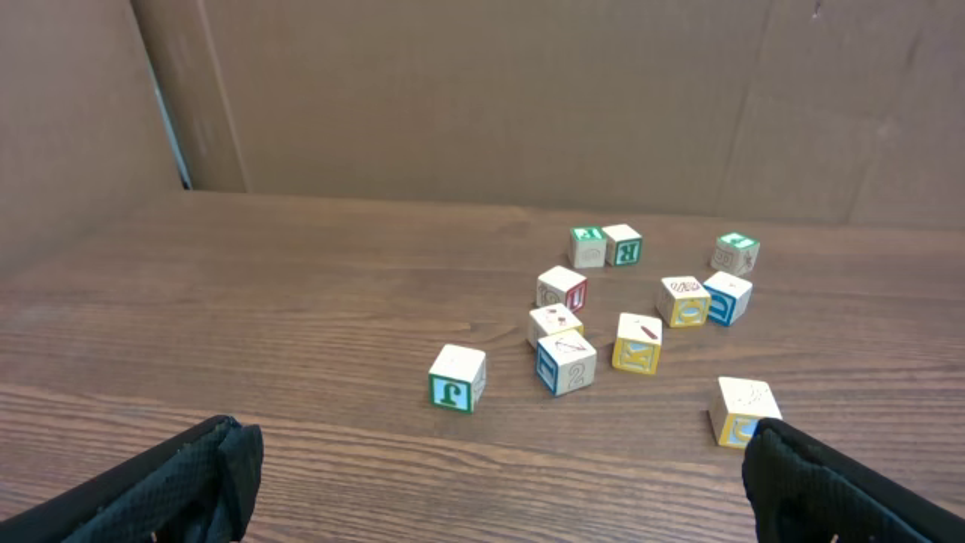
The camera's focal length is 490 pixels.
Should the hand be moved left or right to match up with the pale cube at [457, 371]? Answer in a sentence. Horizontally, the pale cube at [457, 371] is offset from the gripper to the left.
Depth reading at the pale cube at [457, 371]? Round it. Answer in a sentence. From where the picture was taken, the pale cube at [457, 371] is about 31 cm away.
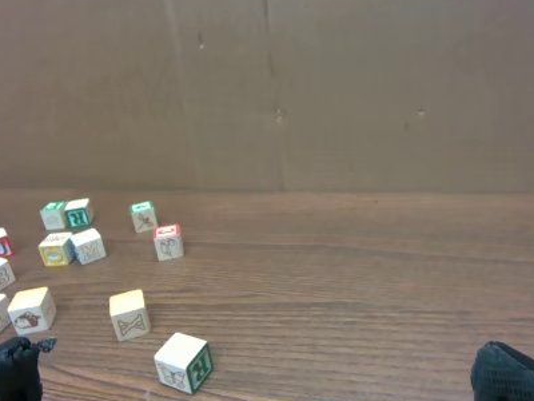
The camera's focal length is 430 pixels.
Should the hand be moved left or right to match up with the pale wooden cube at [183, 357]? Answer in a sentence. Horizontally, the pale wooden cube at [183, 357] is offset from the gripper to the left.
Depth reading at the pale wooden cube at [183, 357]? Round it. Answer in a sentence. From where the picture was taken, the pale wooden cube at [183, 357] is about 32 cm away.
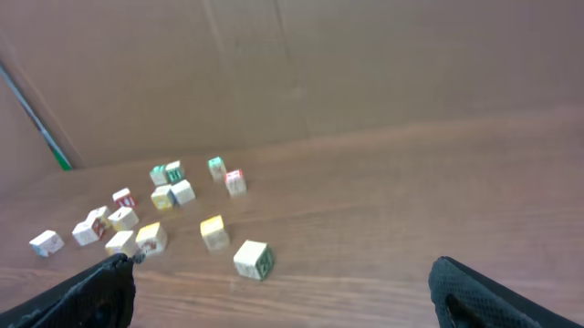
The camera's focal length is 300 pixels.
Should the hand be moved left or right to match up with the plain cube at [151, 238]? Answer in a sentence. Horizontally, the plain cube at [151, 238] is offset from the gripper to the left.
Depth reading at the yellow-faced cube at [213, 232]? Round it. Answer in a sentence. From where the picture was taken, the yellow-faced cube at [213, 232] is about 38 cm away.
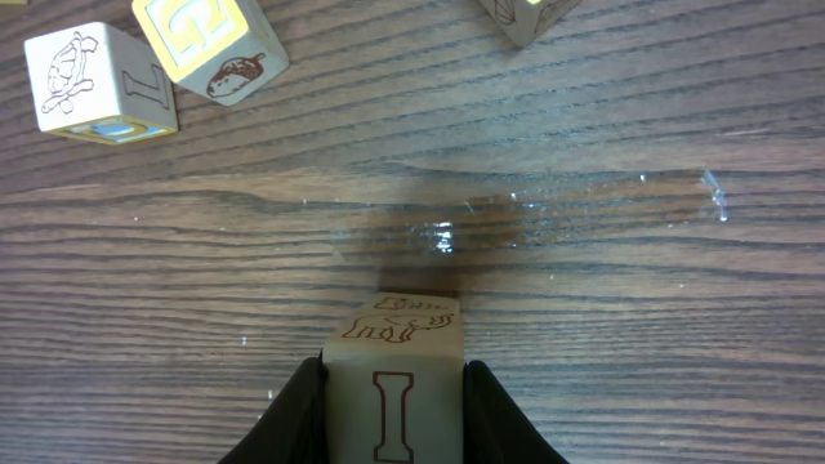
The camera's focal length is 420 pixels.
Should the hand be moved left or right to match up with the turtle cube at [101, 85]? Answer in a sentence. Horizontally, the turtle cube at [101, 85] is offset from the gripper to the left.
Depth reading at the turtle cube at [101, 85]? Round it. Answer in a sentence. From where the picture was taken, the turtle cube at [101, 85] is about 13 cm away.
